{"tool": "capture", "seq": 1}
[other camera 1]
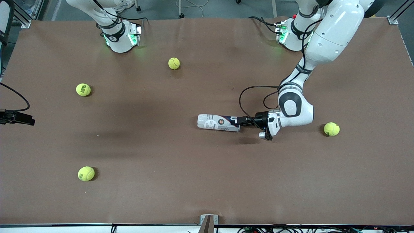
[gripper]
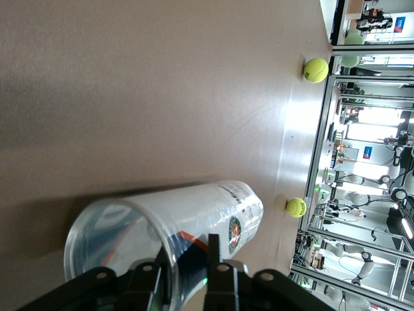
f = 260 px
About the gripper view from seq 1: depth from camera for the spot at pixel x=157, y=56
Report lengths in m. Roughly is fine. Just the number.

0.20

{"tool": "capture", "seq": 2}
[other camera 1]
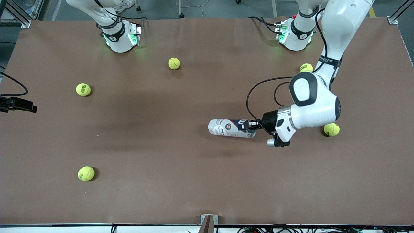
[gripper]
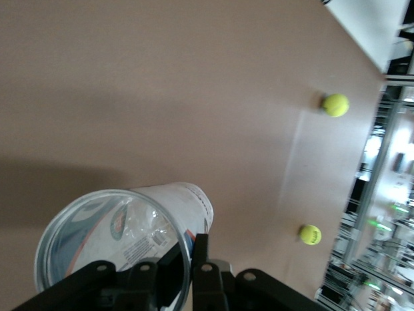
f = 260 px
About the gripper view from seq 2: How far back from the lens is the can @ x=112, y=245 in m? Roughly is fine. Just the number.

0.20

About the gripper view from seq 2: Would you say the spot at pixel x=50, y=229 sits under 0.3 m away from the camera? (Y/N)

Y

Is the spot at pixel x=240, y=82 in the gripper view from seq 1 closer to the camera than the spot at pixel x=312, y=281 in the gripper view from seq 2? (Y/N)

Y

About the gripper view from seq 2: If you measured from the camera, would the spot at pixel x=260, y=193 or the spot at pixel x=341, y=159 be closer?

spot at pixel x=260, y=193

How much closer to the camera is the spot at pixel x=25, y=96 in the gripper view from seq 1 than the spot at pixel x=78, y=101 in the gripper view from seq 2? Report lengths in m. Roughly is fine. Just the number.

0.17

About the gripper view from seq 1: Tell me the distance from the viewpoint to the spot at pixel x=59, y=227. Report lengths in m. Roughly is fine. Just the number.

0.15

